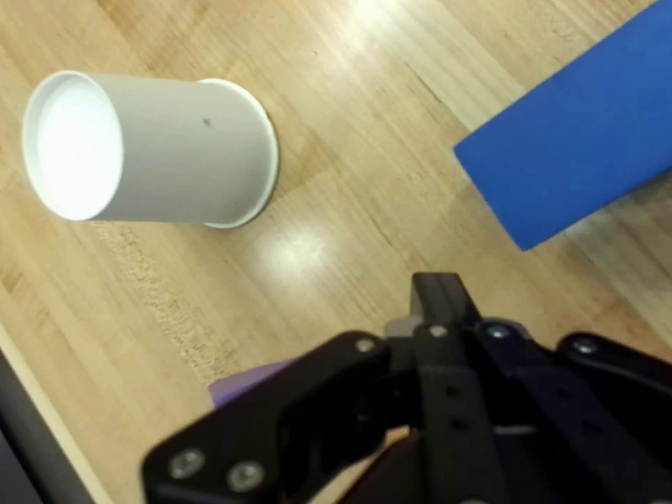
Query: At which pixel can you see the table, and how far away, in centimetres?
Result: (325, 301), 26.2 centimetres
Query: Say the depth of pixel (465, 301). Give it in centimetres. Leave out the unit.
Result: 14.5
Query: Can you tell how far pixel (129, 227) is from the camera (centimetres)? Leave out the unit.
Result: 32.1
